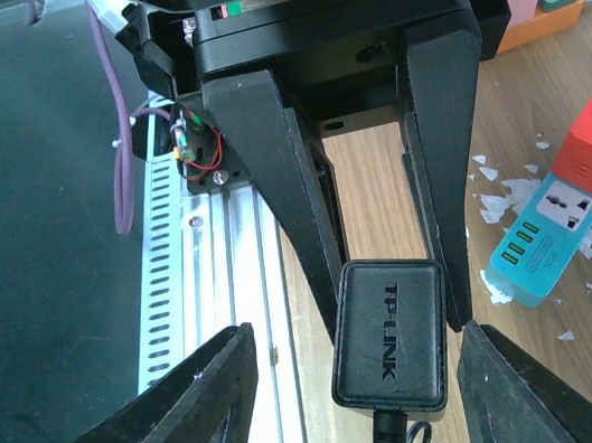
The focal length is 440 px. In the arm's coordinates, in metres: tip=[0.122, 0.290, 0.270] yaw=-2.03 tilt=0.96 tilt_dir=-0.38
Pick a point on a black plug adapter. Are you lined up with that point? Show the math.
Black plug adapter: pixel (390, 359)
Spot straight below the gripper: (363, 353)
Gap right in the picture ≈ 0.006 m
Gap up in the picture ≈ -0.001 m
Picture right, in the arm's axes = (cos(yaw), sin(yaw)) = (cos(-2.03), sin(-2.03)) = (-0.443, -0.896)
Picture up, in the arm's axes = (-sin(yaw), cos(yaw)) = (0.896, -0.443)
Move = gap right · picture right + gap up · picture up = 0.006 · (-0.443, -0.896) + (-0.001) · (0.896, -0.443) = (-0.004, -0.005) m
Target = tip + move = (0.122, 0.290) + (-0.004, -0.005) = (0.118, 0.285) m
Length of the move = √((-0.004)² + (-0.005)²) = 0.006 m
Lined up (within 0.02 m)? 0.006 < 0.02, so yes
